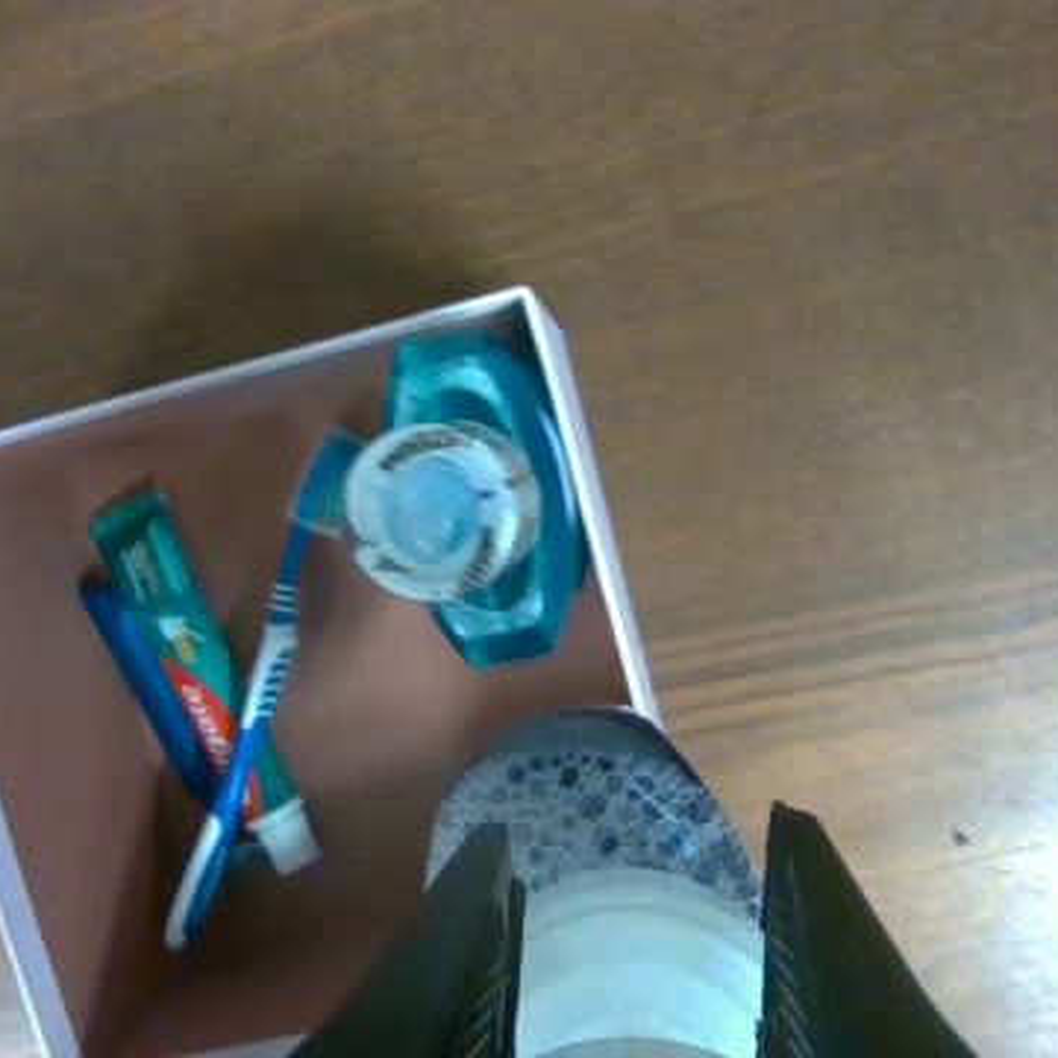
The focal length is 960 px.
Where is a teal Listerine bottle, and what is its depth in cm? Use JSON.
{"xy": [465, 533], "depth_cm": 16.7}
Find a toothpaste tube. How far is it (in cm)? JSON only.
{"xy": [130, 530], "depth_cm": 33.9}
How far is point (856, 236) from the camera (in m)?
0.327
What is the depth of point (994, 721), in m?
0.338
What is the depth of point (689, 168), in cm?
32.9
